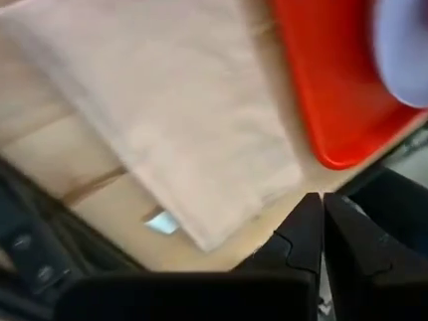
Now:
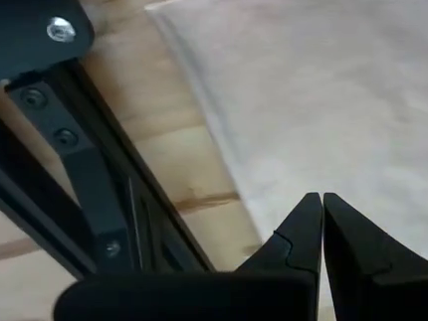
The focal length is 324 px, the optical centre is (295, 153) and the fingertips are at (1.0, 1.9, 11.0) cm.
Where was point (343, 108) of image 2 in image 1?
[188, 71]
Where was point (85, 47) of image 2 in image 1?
out of view
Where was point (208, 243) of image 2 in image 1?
[107, 225]
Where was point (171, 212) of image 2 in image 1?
[64, 206]
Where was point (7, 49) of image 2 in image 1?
out of view
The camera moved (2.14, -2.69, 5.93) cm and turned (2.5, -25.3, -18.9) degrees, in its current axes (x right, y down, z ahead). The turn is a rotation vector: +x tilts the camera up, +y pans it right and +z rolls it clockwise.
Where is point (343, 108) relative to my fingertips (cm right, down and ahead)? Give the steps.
In image 1: (188, 71)
Lens distortion: small
With the camera's turn undone = (188, 71) rotated by (-2.5, 25.3, 18.9) degrees = (361, 82)
Parallax in y = 82 - 108 = -26 px
Pixels from centre = 82 - 153 = -71 px
Depth = (focal length · move down - pixels from centre · move ahead) / parallax = (324 · (-2.69) - (-71) · 5.93) / (-26) = (-871.56 - (-421.03)) / (-26) = -450.53 / (-26) = 17.3 cm
Right of the camera = (x - centre x) · depth / focal length = (343 - 295) · 17.3 / 324 = 2.6 cm
Down from the camera = (y - centre y) · depth / focal length = (108 - 153) · 17.3 / 324 = -2.4 cm
Offset = (right, down, depth) - fingertips = (2.6, -2.4, 17.3) - (1.0, 1.9, 11.0) = (1.6, -4.3, 6.3) cm
Is that point where the fingertips would close? no
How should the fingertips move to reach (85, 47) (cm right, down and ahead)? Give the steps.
In image 1: out of view, so can't triangulate
Depth by eye ≈ 12.1 cm
Right of the camera ≈ -8.0 cm
Down from the camera ≈ -4.0 cm
Offset = (right, down, depth) - fingertips = (-8.0, -4.0, 12.1) - (1.0, 1.9, 11.0) = (-9.0, -5.9, 1.1) cm
Is that point where the fingertips would close? no
